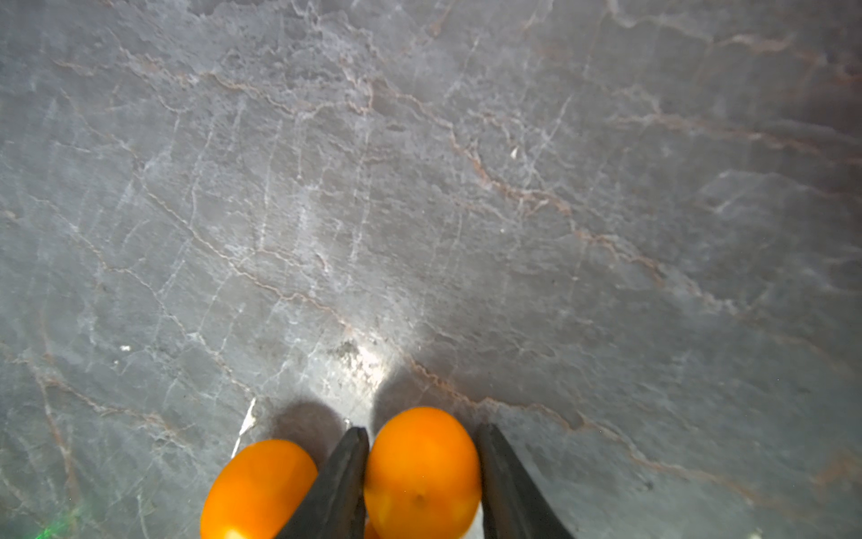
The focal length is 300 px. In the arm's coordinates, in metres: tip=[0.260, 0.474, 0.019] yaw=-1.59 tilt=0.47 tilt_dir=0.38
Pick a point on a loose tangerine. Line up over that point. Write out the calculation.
Loose tangerine: pixel (422, 476)
Where the gripper would land: (424, 441)
Gap right in the image ≈ 0.003 m
Gap up in the image ≈ 0.003 m
Image right, in the arm's axes = (cos(yaw), sin(yaw)) = (cos(-1.59), sin(-1.59)) = (-0.019, -1.000)
Image up, in the arm's axes = (-sin(yaw), cos(yaw)) = (1.000, -0.019)
Move = gap right × image right + gap up × image up = 0.003 × (-0.019, -1.000) + 0.003 × (1.000, -0.019) = (0.003, -0.003) m
Target = tip + move = (0.260, 0.474) + (0.003, -0.003) = (0.263, 0.471) m
Length of the move = √(0.003² + (-0.003)²) = 0.004 m
Lined up before the move (within 0.02 m)? 0.004 < 0.02, so yes
